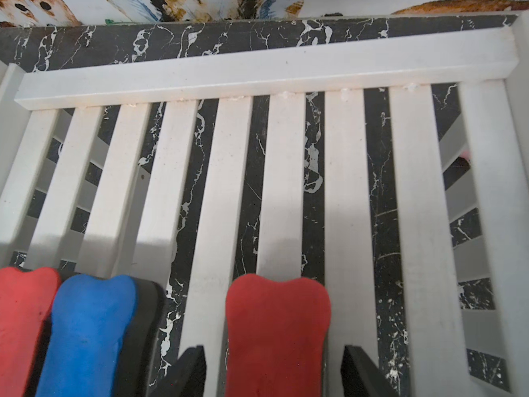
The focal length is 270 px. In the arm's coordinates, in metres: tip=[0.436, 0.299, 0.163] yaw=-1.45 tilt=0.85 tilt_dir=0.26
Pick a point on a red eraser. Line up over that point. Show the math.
Red eraser: pixel (278, 308)
Where the gripper would land: (276, 360)
Gap right in the image ≈ 0.001 m
Gap up in the image ≈ 0.016 m
Image right, in the arm's axes = (cos(yaw), sin(yaw)) = (cos(-1.45), sin(-1.45)) = (0.121, -0.993)
Image up, in the arm's axes = (-sin(yaw), cos(yaw)) = (0.993, 0.121)
Move = gap right · image right + gap up · image up = 0.001 · (0.121, -0.993) + 0.016 · (0.993, 0.121) = (0.016, 0.001) m
Goal = tip + move = (0.436, 0.299) + (0.016, 0.001) = (0.452, 0.300) m
Distance to move = √(0.016² + 0.001²) = 0.016 m
Lined up to begin with (within 0.02 m)? 0.016 < 0.02, so yes
